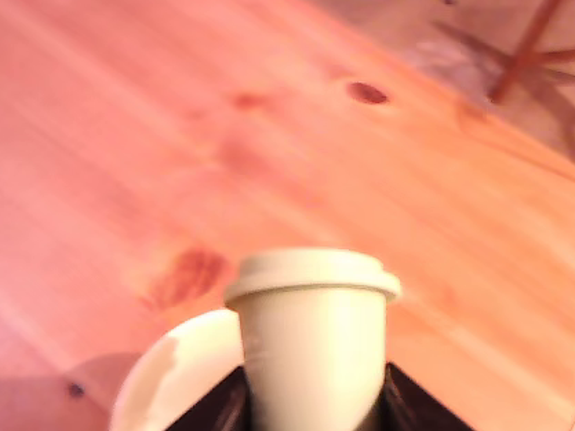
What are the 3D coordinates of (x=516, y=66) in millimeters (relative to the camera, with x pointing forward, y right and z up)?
(1682, 608, 395)

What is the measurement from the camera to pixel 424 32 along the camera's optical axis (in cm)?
182.4

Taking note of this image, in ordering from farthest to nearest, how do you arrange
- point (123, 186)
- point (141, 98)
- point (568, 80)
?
1. point (568, 80)
2. point (141, 98)
3. point (123, 186)

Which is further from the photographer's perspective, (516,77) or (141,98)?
(516,77)

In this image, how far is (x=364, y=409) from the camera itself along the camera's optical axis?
114 mm

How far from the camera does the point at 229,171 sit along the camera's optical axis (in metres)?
0.35

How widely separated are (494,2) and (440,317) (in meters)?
1.93

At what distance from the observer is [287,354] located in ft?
0.37

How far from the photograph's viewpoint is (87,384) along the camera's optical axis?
260mm

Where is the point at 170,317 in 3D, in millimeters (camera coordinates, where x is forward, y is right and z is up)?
(287, -55, -48)

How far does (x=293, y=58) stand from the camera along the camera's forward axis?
1.415 ft

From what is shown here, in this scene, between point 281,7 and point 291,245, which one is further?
point 281,7

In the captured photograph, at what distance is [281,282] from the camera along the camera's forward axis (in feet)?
0.37

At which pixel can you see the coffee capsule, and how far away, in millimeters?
[315,372], 112 millimeters

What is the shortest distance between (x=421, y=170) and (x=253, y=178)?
0.11m

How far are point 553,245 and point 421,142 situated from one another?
102 millimetres

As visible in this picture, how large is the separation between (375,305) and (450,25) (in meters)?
1.90

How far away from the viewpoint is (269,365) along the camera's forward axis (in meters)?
0.12
